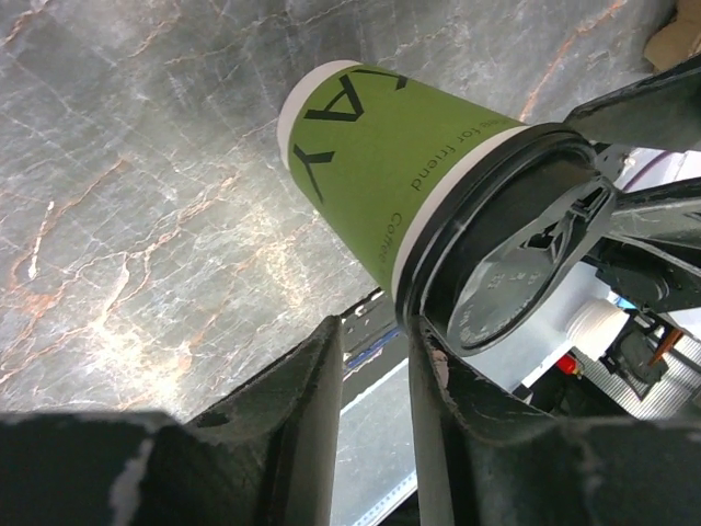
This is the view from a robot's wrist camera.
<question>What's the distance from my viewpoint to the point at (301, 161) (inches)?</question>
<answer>7.5</answer>
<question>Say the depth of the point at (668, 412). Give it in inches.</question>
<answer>139.8</answer>
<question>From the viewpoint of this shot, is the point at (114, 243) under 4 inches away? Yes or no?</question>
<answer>No.</answer>
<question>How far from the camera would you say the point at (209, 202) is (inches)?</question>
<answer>8.3</answer>
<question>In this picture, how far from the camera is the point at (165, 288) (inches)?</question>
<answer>8.8</answer>
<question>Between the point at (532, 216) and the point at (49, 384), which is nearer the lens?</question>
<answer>point at (532, 216)</answer>
